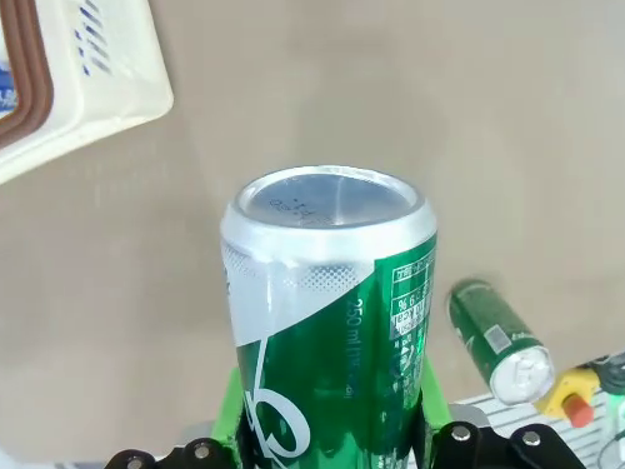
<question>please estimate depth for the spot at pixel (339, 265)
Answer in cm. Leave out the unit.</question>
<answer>8.8</answer>
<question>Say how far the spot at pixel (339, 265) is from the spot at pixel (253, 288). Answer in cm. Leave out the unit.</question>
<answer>2.0</answer>
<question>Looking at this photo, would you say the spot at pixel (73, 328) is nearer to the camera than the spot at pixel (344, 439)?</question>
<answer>no</answer>
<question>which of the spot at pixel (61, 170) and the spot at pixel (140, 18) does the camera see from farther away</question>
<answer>spot at pixel (61, 170)</answer>
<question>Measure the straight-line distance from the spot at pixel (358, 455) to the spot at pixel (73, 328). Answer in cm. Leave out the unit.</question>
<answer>41.0</answer>
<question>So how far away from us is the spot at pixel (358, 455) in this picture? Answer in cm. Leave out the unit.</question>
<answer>10.6</answer>
